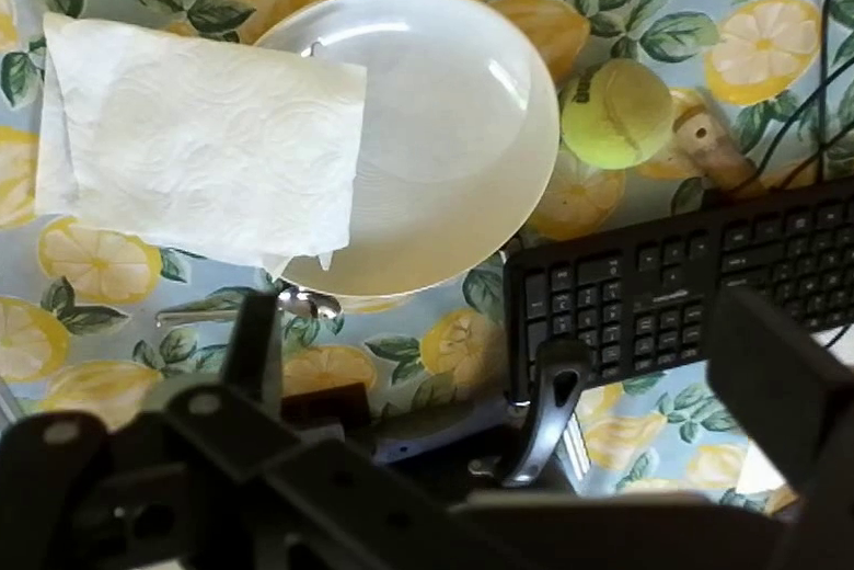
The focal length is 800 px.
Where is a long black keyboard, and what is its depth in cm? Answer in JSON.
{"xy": [805, 242], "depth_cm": 59.0}
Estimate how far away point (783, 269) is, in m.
0.599
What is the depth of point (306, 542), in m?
0.089
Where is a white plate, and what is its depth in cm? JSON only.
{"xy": [454, 117], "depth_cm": 50.8}
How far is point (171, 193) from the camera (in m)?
0.492
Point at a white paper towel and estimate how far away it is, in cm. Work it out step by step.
Pixel: (203, 140)
Edges: (41, 119), (355, 175)
Span in the image = √((355 - 41)² + (175 - 119)²) = 319 px
Real span ≈ 19.0 cm
Distance = focal length · real span / span in the image = 800 · 19.0 / 319 = 47.6 cm
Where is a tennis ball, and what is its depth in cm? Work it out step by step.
Pixel: (618, 116)
Edges: (561, 116), (675, 111)
Span in the image = √((675 - 561)² + (116 - 111)²) = 114 px
Real span ≈ 6.5 cm
Distance = focal length · real span / span in the image = 800 · 6.5 / 114 = 45.6 cm
